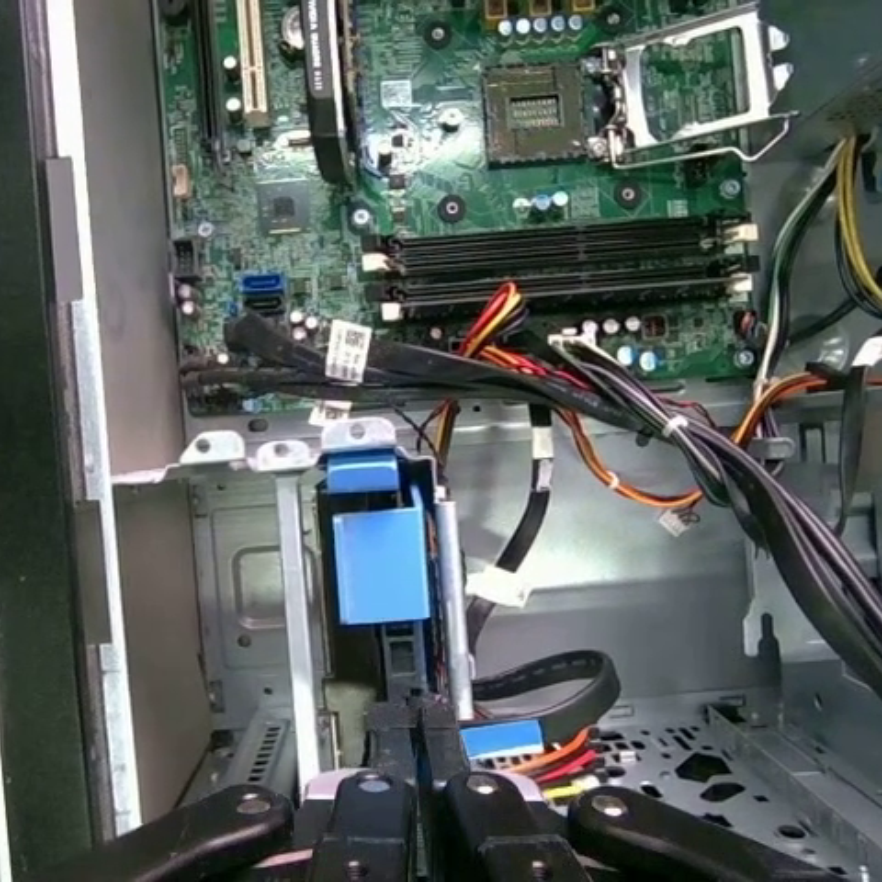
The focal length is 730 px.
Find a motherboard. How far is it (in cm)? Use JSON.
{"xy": [381, 160], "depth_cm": 30.5}
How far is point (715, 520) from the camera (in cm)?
32.4
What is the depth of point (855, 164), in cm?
29.0
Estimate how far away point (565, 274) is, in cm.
30.2
